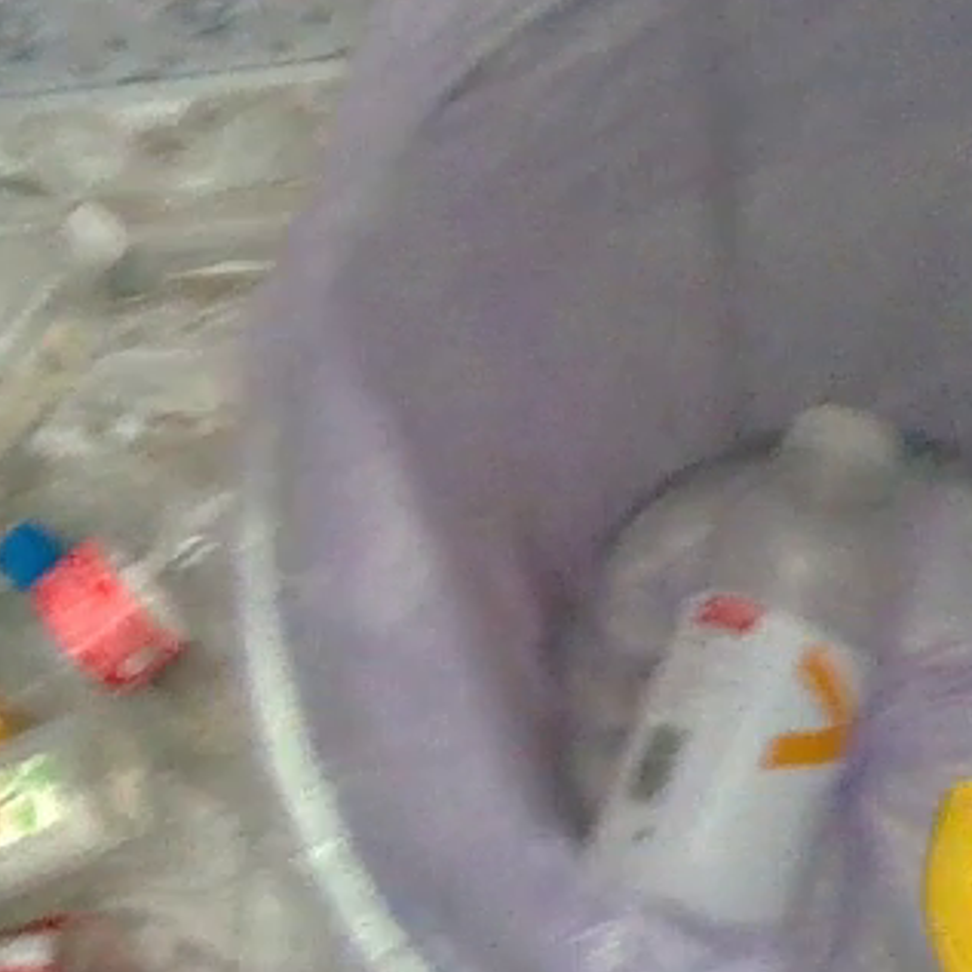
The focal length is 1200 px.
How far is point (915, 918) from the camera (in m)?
0.406
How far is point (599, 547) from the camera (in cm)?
46.3
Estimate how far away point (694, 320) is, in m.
0.383
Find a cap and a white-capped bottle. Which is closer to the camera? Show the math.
Cap: pixel (32, 550), depth ~ 51.3 cm
White-capped bottle: pixel (740, 746), depth ~ 37.8 cm
Comparison: 37.8 < 51.3
Closer to the camera: white-capped bottle
